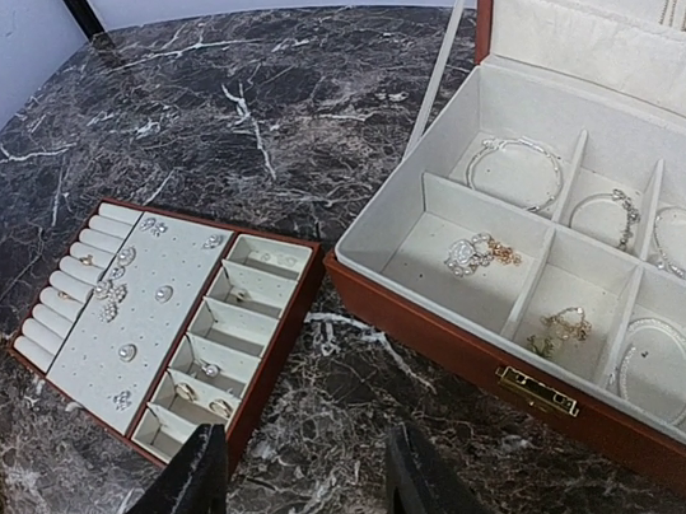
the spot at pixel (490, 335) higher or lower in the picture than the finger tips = higher
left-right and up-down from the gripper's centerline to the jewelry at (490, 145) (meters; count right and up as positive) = (0.129, 0.013)
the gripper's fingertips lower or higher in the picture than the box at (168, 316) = lower
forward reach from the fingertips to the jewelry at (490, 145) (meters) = 0.218
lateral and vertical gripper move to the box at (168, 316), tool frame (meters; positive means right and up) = (-0.086, -0.076)
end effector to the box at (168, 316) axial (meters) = 0.145
